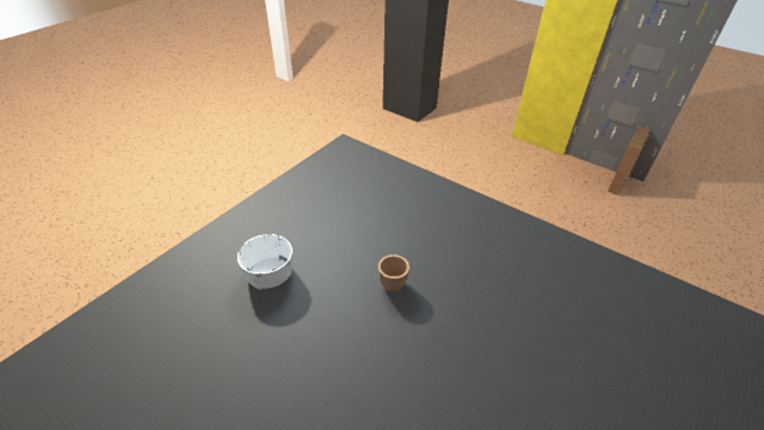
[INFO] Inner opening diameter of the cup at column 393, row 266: 59 mm
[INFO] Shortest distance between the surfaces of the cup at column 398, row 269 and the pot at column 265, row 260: 193 mm
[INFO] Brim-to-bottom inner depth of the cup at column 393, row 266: 61 mm
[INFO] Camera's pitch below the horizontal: 42 deg
